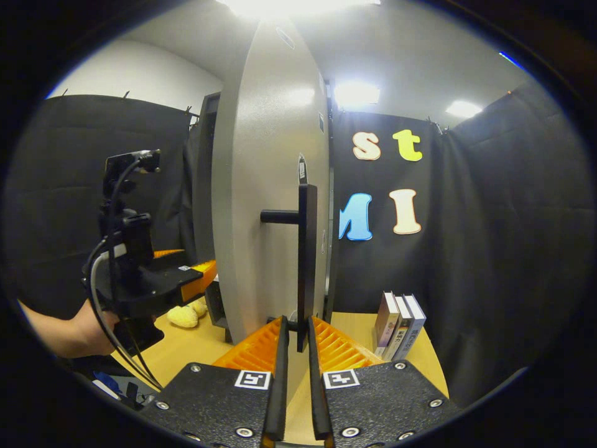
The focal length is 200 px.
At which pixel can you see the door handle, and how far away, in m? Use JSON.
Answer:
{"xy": [305, 261], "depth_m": 0.123}

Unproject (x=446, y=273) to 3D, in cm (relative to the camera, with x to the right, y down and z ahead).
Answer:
(76.6, 28.3, 78.5)

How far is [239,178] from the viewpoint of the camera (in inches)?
4.20

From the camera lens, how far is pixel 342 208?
105.3 cm

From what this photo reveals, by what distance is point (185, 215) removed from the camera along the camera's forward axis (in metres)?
0.896

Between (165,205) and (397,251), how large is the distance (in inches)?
49.54

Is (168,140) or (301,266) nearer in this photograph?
(301,266)

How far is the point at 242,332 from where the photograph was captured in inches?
4.44

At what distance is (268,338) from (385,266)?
3.274 feet

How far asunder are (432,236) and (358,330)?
2.333 ft

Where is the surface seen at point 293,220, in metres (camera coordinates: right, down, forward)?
(-0.003, -0.002, 0.126)

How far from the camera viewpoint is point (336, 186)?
16.86 inches

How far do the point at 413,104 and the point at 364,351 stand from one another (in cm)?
183.9

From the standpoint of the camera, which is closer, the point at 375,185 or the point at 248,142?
the point at 248,142

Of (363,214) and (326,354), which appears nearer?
(326,354)

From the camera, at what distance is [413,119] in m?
1.064

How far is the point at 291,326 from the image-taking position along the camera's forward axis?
0.129m

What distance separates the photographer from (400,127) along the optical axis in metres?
1.088
